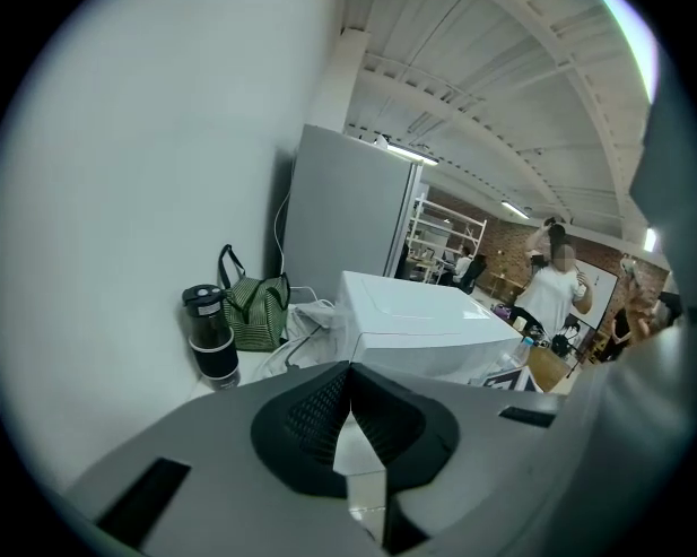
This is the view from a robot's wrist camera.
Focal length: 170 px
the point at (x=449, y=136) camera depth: 69.4 inches.
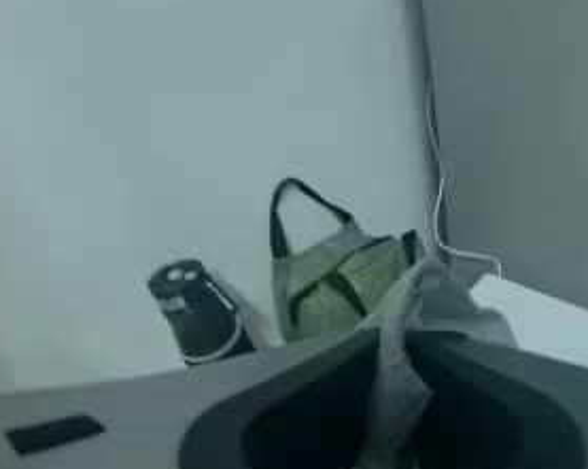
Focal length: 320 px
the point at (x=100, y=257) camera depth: 16.1 inches.
